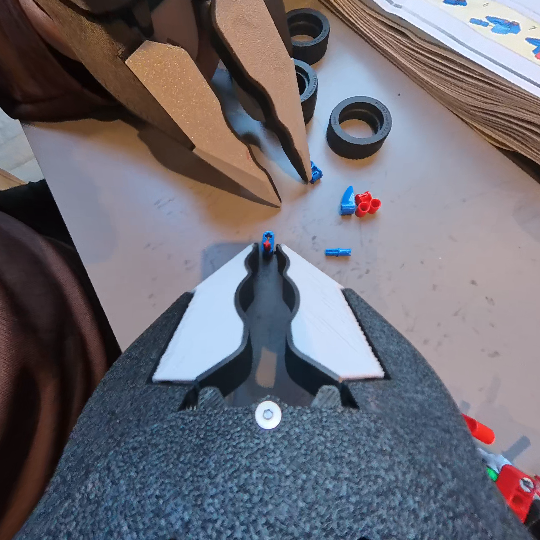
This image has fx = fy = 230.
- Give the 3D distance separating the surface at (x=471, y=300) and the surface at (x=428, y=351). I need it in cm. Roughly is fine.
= 4
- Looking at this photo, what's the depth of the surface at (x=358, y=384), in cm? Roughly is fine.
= 6
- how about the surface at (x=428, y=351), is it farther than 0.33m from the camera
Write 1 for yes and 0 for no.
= 0
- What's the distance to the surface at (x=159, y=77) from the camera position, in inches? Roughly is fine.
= 4
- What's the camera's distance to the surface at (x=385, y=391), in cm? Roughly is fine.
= 6
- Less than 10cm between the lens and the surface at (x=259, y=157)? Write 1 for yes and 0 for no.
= 0
